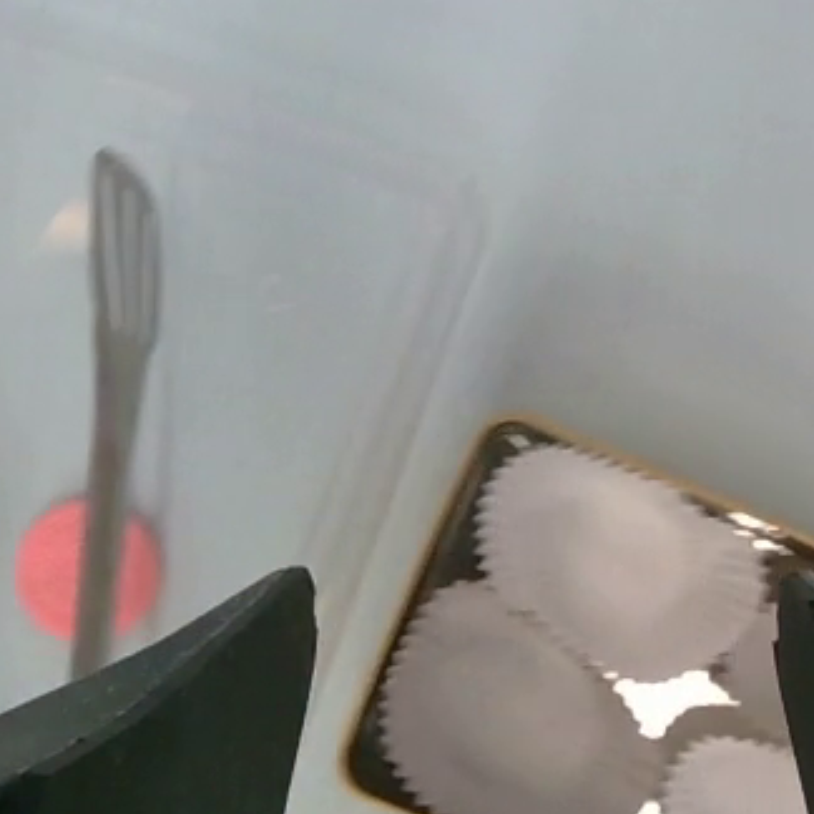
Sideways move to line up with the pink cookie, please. It comes to 6.2 inches left.
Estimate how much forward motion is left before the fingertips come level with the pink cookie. About 3.8 inches.
